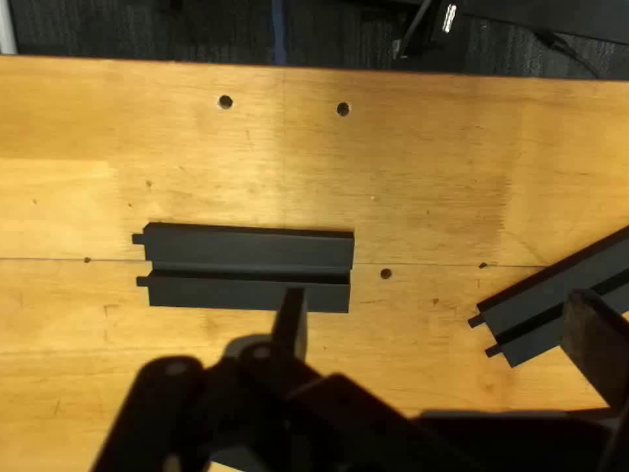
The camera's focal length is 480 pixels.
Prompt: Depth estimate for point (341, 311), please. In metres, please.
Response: 0.386m

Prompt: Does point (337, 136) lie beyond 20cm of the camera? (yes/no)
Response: yes

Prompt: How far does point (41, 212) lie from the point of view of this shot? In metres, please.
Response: 0.368m

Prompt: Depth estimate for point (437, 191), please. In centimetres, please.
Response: 35.7cm

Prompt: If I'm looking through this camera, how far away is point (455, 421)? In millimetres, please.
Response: 94mm

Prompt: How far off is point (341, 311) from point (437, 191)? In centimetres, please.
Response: 12.2cm

